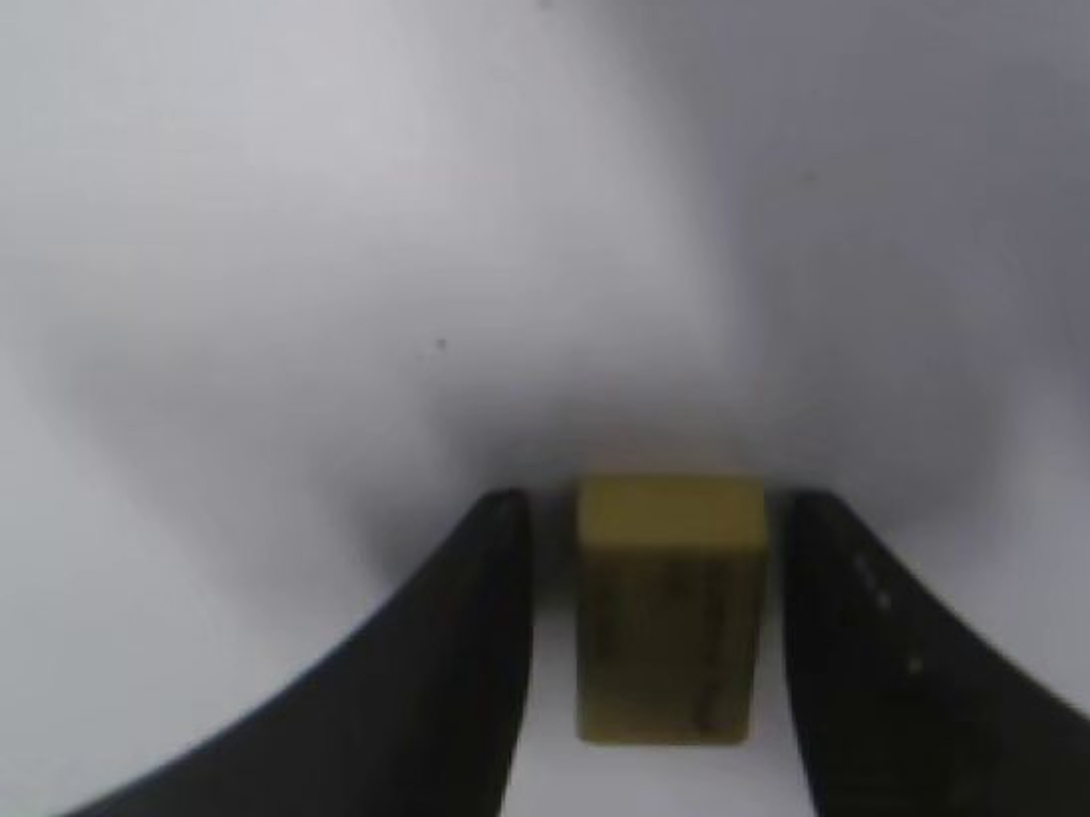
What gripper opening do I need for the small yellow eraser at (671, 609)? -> It measures about 2.1 centimeters.
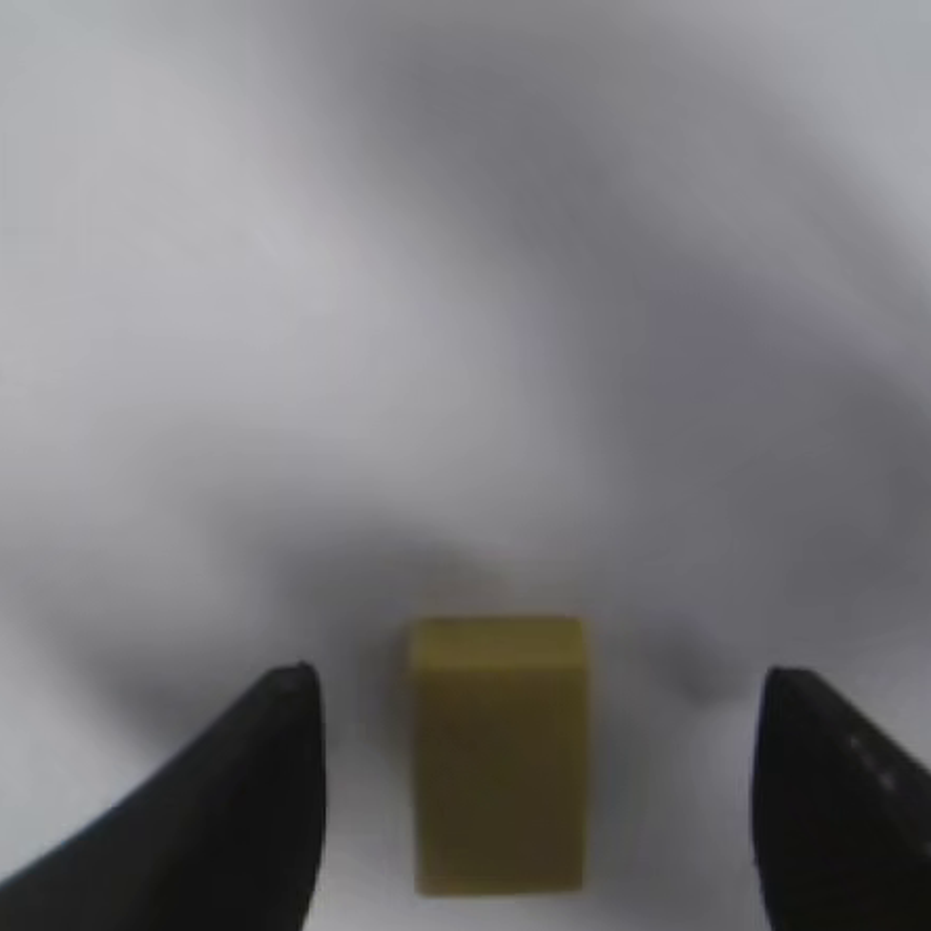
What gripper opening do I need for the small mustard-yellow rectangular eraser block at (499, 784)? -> It measures about 2.1 centimeters.
